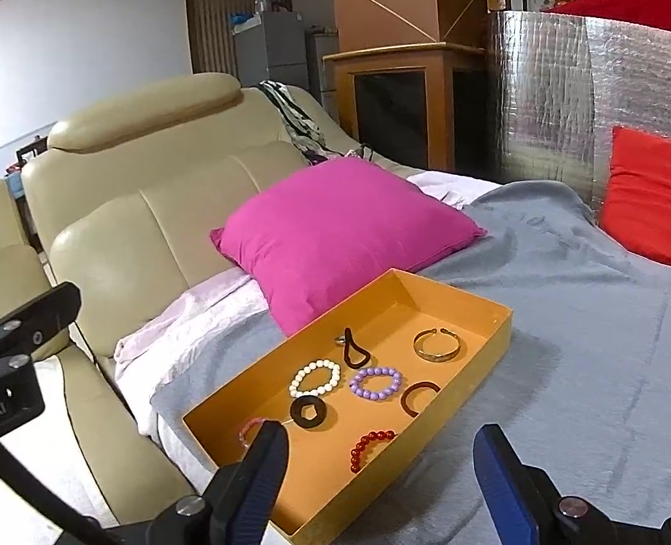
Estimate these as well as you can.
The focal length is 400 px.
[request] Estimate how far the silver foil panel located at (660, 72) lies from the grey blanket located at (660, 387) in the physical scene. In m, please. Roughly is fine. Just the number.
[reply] 0.91
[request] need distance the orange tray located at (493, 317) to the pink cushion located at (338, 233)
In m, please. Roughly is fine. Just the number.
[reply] 0.27
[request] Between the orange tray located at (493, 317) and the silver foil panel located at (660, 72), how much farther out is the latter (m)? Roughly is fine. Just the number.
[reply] 0.22
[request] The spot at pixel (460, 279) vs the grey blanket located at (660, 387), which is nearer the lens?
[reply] grey blanket located at (660, 387)
